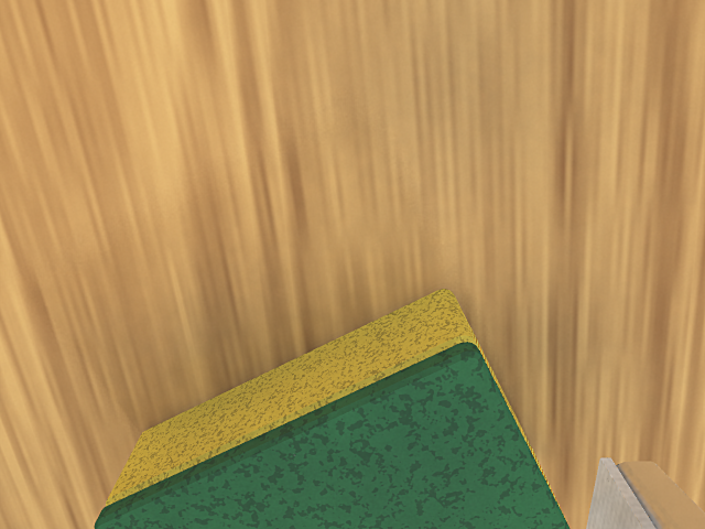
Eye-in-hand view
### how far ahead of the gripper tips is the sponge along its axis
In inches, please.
1.5 inches

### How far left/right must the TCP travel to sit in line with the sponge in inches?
right 0.4 inches

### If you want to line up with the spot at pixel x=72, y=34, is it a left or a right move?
left

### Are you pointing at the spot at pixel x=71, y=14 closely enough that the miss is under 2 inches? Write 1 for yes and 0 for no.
0

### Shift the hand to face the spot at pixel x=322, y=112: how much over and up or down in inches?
right 0.2 inches / up 1.8 inches

